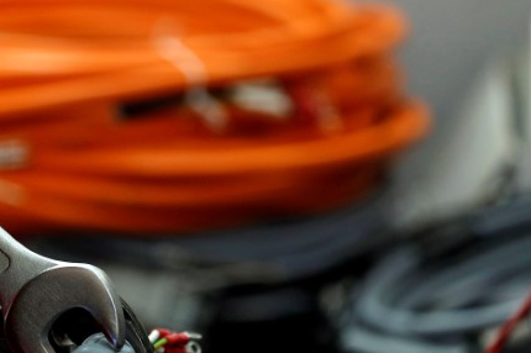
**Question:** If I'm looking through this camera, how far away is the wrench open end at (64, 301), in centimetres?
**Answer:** Close to 92.8 cm.

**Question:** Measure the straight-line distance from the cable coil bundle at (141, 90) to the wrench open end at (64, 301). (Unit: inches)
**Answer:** Just about 27.5 in.

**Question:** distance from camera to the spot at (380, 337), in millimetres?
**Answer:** I'd estimate 1486 mm.

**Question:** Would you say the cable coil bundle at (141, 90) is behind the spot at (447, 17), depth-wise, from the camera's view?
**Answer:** no

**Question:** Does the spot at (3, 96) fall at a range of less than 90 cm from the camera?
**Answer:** no

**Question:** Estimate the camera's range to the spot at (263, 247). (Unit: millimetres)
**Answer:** Estimated at 1613 mm.

